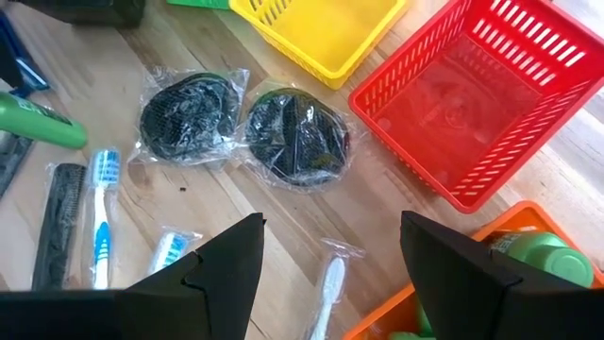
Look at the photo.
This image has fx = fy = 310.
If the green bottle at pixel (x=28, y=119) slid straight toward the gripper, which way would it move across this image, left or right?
Right
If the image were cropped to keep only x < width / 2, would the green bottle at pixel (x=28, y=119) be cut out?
No
